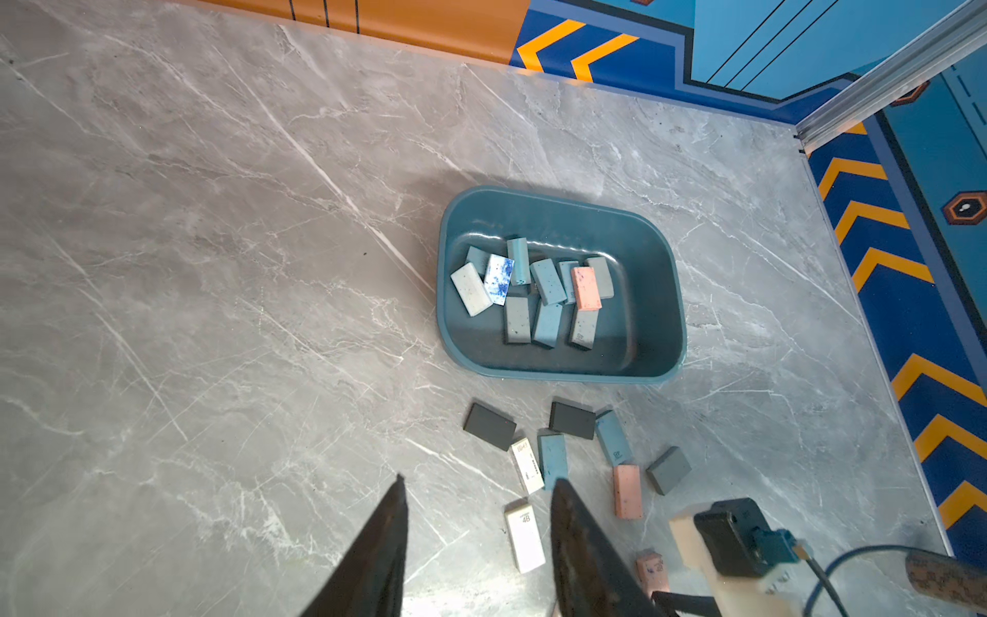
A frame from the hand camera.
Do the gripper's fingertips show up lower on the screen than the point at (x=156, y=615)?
No.
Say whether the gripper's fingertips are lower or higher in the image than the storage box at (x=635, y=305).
The gripper's fingertips are lower in the image.
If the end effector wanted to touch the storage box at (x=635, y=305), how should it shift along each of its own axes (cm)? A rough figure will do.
In the end effector's own frame, reaching the storage box at (x=635, y=305) takes a move of 17 cm right, 9 cm down and 29 cm forward.
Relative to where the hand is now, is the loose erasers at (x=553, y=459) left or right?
Confirmed: right.
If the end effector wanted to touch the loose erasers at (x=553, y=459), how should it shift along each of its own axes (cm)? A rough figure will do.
Go 7 cm right, 18 cm down and 16 cm forward.
